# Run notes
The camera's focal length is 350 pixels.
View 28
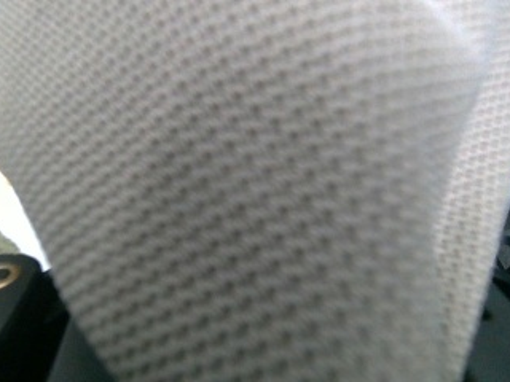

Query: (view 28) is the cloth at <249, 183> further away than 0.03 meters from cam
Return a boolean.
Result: True
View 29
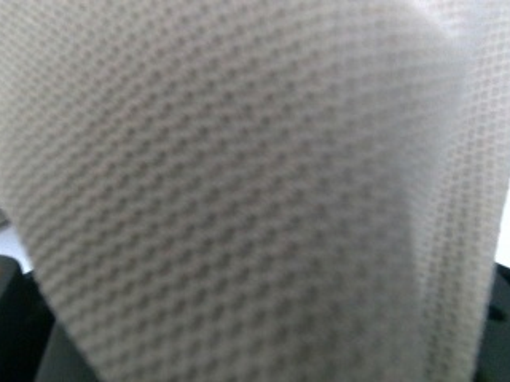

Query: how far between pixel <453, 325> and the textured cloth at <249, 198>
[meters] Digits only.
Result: 0.037
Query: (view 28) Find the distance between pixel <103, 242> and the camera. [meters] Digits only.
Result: 0.050
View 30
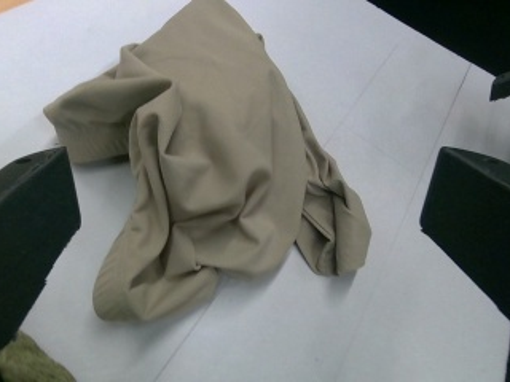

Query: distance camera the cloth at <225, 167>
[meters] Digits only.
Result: 0.196
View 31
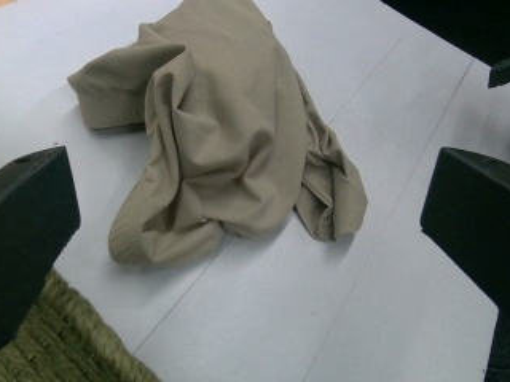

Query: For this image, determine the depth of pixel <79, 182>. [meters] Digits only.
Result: 0.239
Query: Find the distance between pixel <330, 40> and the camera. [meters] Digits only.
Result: 0.424
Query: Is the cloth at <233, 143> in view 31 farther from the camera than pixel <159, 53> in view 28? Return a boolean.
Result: True
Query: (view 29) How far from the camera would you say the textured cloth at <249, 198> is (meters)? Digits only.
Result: 0.048
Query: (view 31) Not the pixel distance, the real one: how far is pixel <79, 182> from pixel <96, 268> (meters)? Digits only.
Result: 0.066
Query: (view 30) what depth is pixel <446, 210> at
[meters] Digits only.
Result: 0.086
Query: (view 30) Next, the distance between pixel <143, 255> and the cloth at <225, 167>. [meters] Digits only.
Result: 0.065
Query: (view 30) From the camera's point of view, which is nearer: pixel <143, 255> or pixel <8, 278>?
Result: pixel <8, 278>
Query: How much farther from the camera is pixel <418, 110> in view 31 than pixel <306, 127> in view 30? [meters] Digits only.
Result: 0.153
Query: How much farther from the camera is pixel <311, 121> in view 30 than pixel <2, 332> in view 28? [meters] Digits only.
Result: 0.287
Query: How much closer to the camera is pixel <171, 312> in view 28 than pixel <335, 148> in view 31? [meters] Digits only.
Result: 0.216
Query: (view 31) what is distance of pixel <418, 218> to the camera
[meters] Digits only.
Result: 0.320
